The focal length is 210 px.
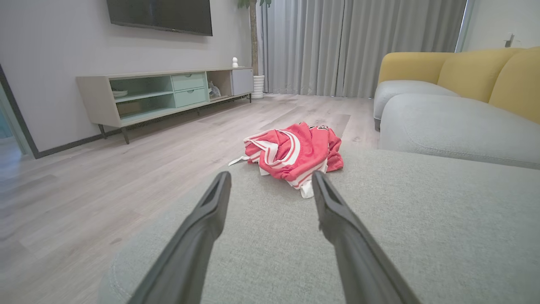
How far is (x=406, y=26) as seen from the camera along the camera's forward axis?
284.6 cm

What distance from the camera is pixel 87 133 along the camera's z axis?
5.306 ft

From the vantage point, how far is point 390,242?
0.23 metres

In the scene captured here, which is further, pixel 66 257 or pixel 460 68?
pixel 460 68

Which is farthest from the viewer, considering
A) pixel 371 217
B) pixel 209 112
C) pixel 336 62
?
pixel 336 62

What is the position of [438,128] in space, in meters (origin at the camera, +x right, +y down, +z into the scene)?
(0.560, -0.109, 0.671)

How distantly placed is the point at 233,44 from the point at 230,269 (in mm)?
3373

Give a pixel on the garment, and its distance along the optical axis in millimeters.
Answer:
(295,154), 368 millimeters

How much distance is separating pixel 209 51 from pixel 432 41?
121.18 inches

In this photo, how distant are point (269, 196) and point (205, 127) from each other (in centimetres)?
180.4

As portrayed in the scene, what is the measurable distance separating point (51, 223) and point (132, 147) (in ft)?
2.69

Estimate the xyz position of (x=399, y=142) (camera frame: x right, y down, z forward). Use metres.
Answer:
(0.459, -0.068, 0.724)

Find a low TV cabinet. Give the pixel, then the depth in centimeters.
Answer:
[168, 90], 186.0 centimeters

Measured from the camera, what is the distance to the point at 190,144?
1585mm

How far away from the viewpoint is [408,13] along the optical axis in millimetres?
2783

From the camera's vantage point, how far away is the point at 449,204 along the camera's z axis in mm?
272

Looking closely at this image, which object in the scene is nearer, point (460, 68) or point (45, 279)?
point (45, 279)

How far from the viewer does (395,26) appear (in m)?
2.89

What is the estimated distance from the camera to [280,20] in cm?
347.2
